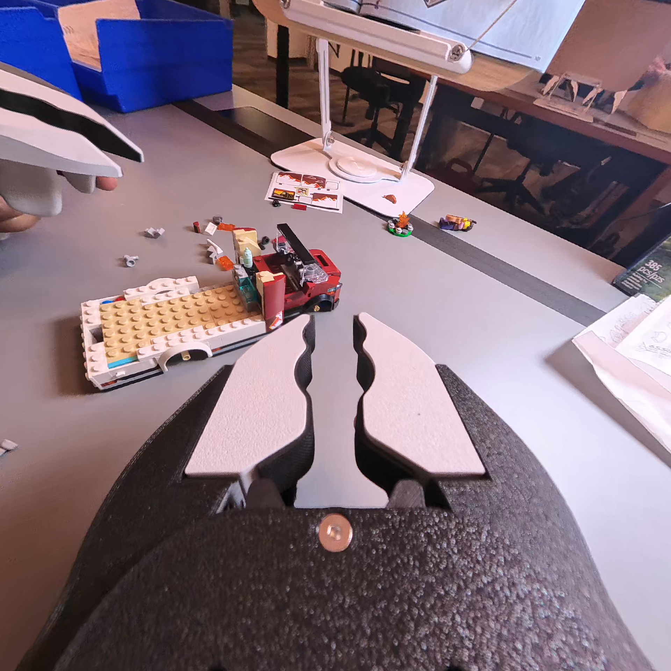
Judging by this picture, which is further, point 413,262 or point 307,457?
point 413,262

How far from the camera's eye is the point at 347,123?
290.6 cm

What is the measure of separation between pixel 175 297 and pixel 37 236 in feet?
0.53

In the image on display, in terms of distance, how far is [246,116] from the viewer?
51.4 centimetres

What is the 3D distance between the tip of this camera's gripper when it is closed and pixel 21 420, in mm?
187

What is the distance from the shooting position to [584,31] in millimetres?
1023

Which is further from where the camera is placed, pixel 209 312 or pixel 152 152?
pixel 152 152

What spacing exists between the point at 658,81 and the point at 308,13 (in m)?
1.68

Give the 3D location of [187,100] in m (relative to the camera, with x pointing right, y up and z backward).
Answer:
(-0.270, 0.430, -0.516)

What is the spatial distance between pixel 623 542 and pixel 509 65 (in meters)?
0.39

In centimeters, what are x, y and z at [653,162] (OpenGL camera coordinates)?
(122.8, 66.8, -108.7)

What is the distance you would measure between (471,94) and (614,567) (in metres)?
1.75

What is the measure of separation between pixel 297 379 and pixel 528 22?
37.2cm

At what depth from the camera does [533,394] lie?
231 millimetres

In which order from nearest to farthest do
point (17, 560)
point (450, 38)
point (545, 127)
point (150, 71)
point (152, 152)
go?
point (17, 560)
point (450, 38)
point (152, 152)
point (150, 71)
point (545, 127)

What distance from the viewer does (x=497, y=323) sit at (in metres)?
0.28

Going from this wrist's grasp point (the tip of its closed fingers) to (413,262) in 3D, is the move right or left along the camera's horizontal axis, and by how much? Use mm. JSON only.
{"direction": "right", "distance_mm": 89}

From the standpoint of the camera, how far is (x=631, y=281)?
1.129ft

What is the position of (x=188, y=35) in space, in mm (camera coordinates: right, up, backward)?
(-238, 487, -457)

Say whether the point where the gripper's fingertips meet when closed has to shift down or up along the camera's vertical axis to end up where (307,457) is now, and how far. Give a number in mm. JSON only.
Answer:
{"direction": "down", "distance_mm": 41}

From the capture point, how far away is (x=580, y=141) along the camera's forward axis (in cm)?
114.0

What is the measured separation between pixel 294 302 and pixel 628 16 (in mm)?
1629

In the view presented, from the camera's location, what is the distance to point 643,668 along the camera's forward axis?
0.04m

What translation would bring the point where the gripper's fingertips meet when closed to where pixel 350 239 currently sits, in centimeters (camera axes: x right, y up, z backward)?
(1.7, 10.4, -18.3)

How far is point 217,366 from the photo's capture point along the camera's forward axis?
0.20m

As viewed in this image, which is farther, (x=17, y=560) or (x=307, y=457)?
(x=17, y=560)

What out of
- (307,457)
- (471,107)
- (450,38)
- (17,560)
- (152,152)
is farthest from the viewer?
(471,107)
